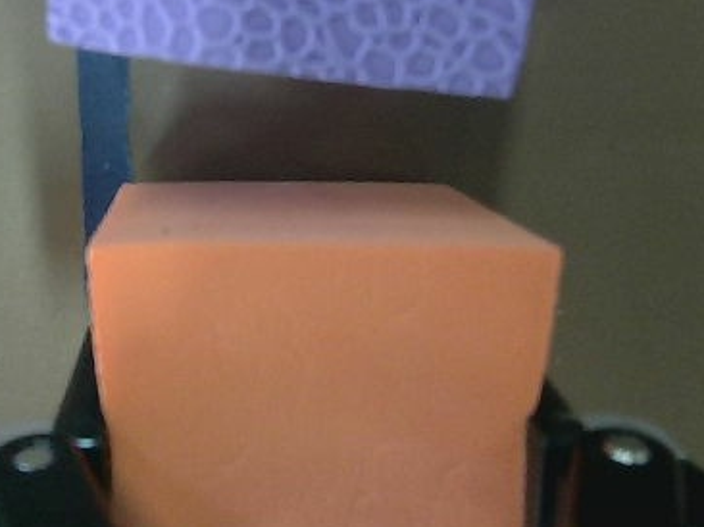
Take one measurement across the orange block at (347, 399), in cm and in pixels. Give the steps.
Actual size ≈ 5.9 cm
Opposite edges: (102, 399), (535, 399)
Size in pixels = 535 − 102 = 433 px
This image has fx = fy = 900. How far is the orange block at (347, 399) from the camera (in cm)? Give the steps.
Distance from the camera = focal length × actual size / size in pixels = 900 × 5.9 / 433 = 12.3 cm
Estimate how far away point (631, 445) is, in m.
0.109
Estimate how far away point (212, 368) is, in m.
0.118
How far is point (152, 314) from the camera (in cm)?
11.7
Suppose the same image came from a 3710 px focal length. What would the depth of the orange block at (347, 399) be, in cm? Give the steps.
Distance from the camera = focal length × actual size / size in pixels = 3710 × 5.9 / 433 = 50.6 cm
